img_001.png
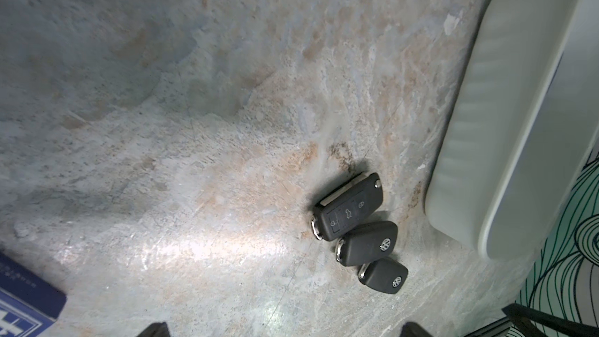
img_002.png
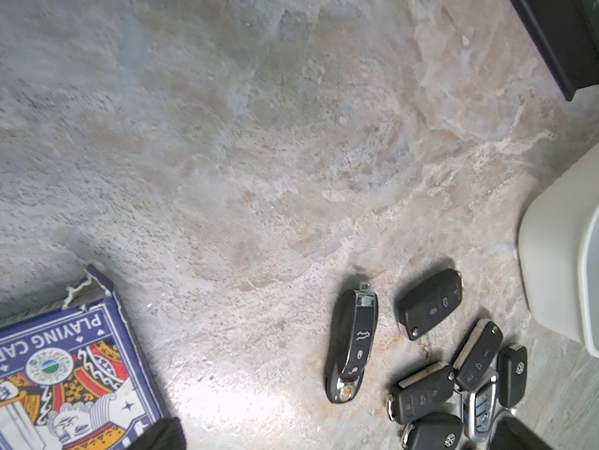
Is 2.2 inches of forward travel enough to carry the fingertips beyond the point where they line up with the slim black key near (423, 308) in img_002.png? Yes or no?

No.

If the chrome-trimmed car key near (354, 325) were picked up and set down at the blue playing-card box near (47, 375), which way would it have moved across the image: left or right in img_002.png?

Left.

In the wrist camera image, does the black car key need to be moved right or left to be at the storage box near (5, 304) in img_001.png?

Left.

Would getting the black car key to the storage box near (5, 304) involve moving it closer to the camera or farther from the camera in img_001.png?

Closer.

